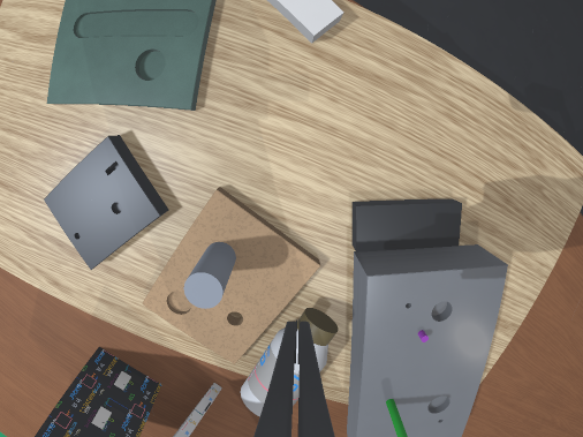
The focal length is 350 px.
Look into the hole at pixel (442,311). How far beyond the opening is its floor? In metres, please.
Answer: 0.01m
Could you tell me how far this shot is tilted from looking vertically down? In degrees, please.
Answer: 14°
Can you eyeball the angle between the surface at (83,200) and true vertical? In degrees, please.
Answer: 90°
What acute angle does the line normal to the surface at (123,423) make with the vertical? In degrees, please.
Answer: 90°
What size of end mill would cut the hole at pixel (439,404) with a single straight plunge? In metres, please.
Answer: 0.02m
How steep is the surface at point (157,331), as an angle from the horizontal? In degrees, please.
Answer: 0°
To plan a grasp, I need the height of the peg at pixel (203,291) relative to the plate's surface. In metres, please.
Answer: 0.06m
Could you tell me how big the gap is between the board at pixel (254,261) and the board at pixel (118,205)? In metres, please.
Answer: 0.02m
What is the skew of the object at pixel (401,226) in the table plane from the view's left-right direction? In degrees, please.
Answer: 3°
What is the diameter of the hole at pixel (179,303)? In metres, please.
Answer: 0.02m
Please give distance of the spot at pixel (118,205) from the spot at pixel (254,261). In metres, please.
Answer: 0.11m
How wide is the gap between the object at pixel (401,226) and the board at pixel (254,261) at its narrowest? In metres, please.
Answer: 0.03m
